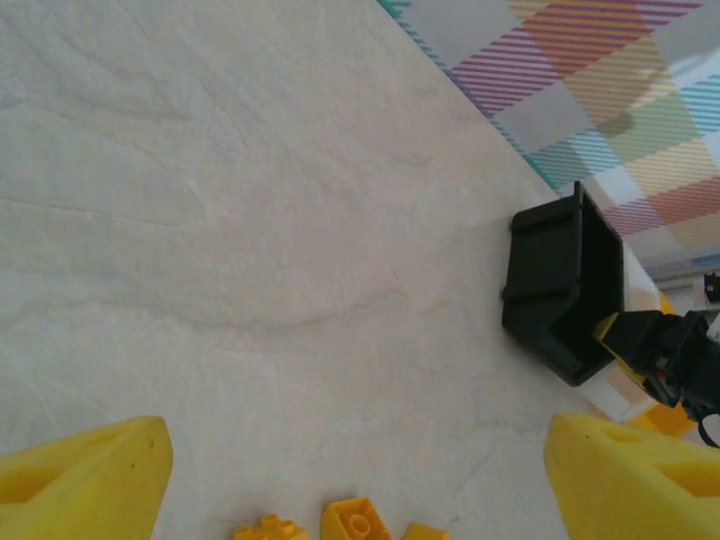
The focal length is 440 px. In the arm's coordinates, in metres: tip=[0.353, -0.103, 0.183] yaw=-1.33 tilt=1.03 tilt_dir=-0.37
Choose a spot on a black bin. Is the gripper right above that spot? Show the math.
Black bin: pixel (557, 287)
Where the gripper would land: (116, 428)
Gap right in the image ≈ 0.335 m
Gap up in the image ≈ 0.118 m
Image right, in the arm's axes = (cos(yaw), sin(yaw)) = (cos(-1.33), sin(-1.33)) = (0.238, -0.971)
Image up, in the arm's axes = (-sin(yaw), cos(yaw)) = (0.971, 0.238)
Move = gap right * image right + gap up * image up = 0.335 * (0.238, -0.971) + 0.118 * (0.971, 0.238) = (0.194, -0.297) m
Target = tip + move = (0.353, -0.103) + (0.194, -0.297) = (0.547, -0.400) m
Length of the move = sqrt(0.194^2 + (-0.297)^2) = 0.355 m
Lined up (within 0.02 m)? 0.355 >= 0.02, so no
